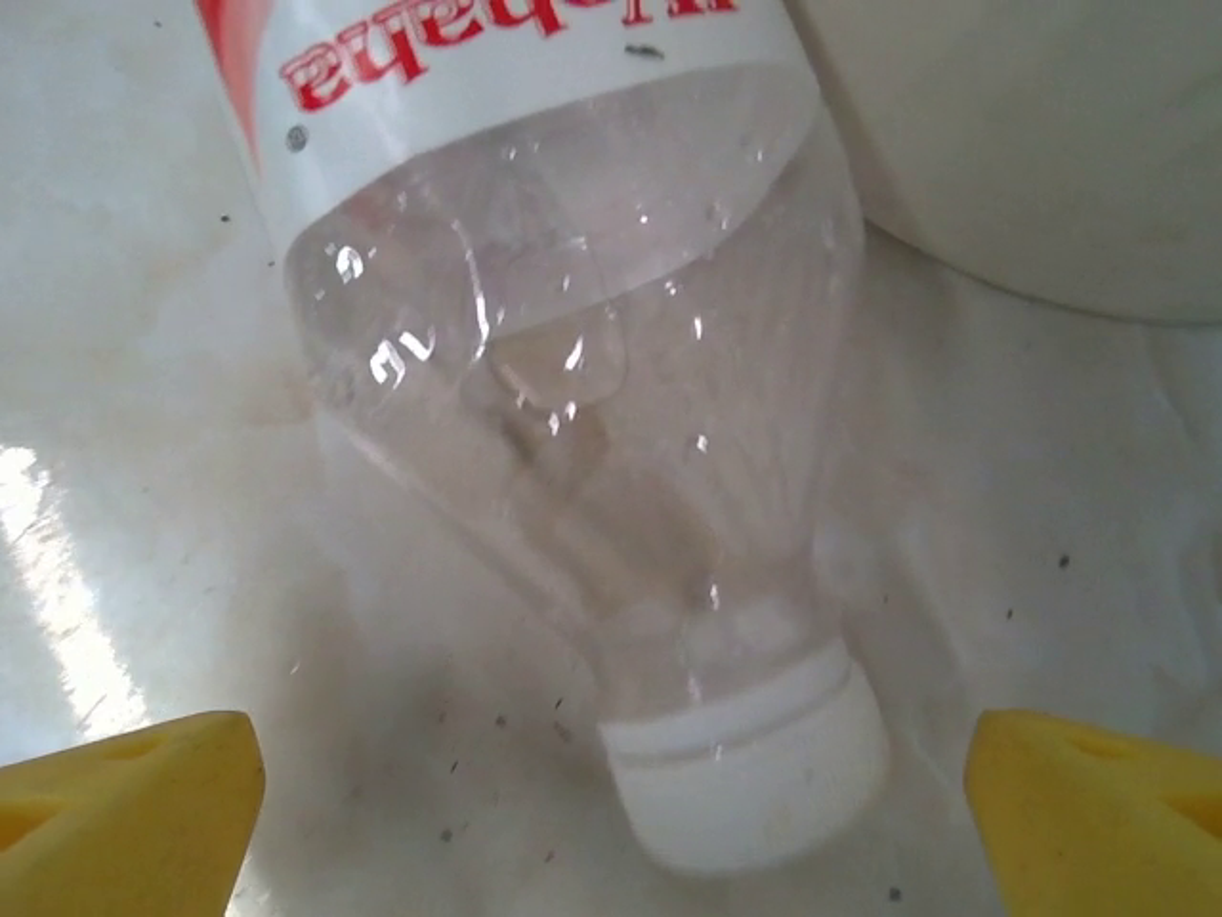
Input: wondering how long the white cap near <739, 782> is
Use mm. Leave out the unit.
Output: 29
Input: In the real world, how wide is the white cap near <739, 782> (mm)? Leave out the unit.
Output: 17
